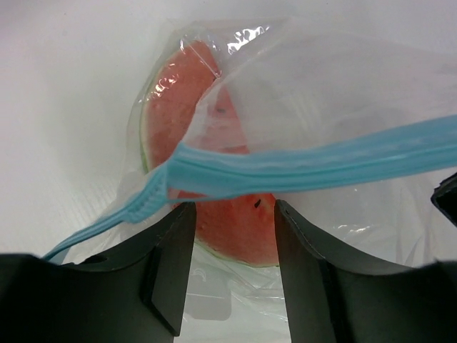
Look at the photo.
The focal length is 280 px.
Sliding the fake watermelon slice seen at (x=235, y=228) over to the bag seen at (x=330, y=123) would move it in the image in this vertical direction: up.
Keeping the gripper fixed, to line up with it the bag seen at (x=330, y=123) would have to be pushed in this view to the left.
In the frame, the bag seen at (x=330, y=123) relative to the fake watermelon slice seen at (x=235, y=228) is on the right.
